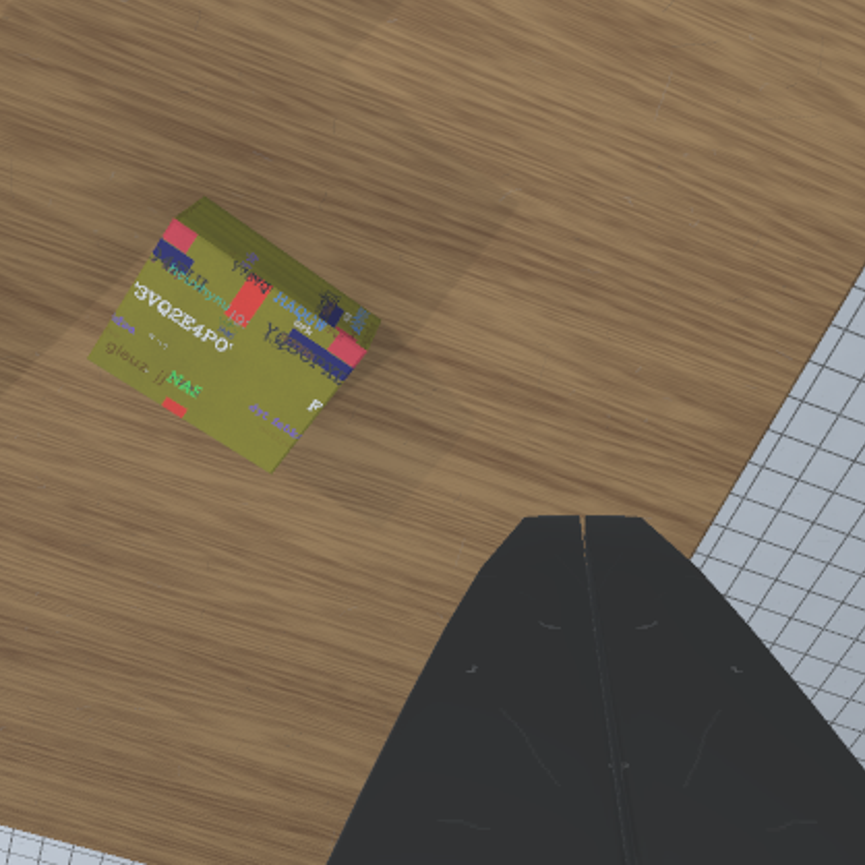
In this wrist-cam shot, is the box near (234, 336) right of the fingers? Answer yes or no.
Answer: No.
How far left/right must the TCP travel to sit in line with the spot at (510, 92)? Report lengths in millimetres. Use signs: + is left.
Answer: 12
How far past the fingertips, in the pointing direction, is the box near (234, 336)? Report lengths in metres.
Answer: 0.118
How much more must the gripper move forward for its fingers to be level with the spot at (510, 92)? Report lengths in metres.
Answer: 0.139
